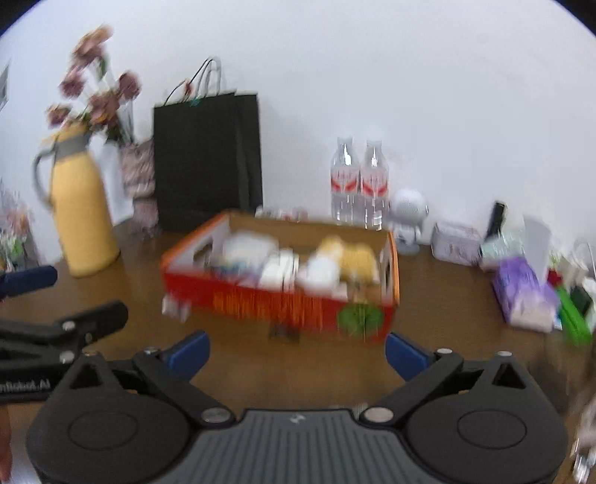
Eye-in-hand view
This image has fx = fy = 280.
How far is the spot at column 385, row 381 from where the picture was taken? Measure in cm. 28.9 cm from the camera.
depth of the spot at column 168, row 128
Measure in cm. The depth is 52.9 cm.
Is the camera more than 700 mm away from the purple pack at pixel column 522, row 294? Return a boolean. False
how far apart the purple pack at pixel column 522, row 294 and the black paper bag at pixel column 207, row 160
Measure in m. My estimate is 0.643 m.
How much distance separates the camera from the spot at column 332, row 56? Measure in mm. 463 mm or so.
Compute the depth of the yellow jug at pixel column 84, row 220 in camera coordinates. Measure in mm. I'd estimate 436 mm.
